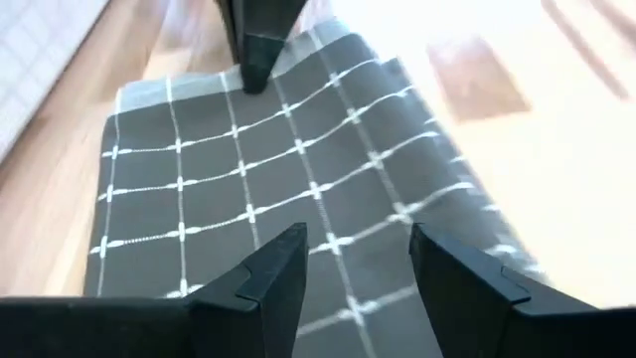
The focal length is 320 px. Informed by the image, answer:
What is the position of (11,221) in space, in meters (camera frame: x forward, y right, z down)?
(0.201, -0.195, 0.024)

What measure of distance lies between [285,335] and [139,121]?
7.57 inches

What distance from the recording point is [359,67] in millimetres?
201

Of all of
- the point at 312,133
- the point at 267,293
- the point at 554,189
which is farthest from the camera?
the point at 312,133

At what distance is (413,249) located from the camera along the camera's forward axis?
10.1 centimetres

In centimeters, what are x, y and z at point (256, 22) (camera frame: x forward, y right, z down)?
(19.4, -3.9, -9.7)

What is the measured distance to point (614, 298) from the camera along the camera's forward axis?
0.125 meters

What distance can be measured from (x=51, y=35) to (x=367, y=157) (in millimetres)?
300

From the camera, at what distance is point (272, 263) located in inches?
2.93

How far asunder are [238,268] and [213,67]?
23.2 centimetres

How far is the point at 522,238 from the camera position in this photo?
0.143m

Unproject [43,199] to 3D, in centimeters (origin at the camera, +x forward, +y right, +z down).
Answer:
(20.7, -18.1, 1.1)

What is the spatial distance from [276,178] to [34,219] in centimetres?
15.6

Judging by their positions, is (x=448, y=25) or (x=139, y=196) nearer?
(x=139, y=196)

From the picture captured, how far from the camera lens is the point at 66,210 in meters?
0.199

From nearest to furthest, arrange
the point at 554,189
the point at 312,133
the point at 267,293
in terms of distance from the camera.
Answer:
1. the point at 267,293
2. the point at 554,189
3. the point at 312,133

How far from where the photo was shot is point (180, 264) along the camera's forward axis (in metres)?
0.162

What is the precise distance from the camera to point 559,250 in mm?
138

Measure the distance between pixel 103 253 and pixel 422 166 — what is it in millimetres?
173

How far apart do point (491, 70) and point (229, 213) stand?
188 millimetres

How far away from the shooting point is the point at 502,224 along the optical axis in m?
0.145

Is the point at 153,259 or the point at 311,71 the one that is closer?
the point at 153,259
